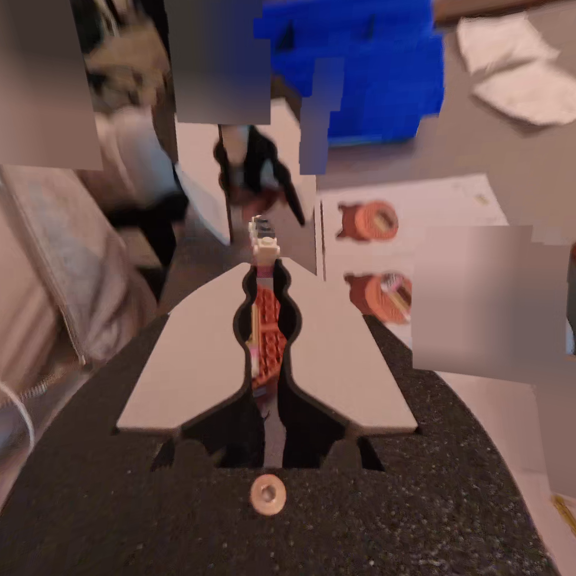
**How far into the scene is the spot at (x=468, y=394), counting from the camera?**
About 21.7 cm

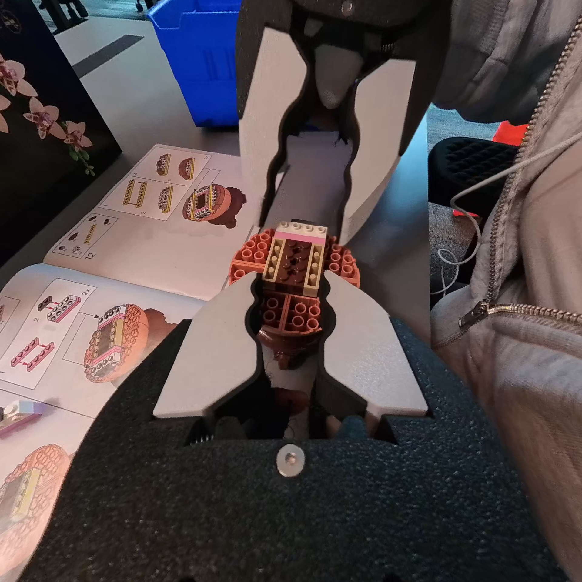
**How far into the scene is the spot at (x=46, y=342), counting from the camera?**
About 18.0 cm

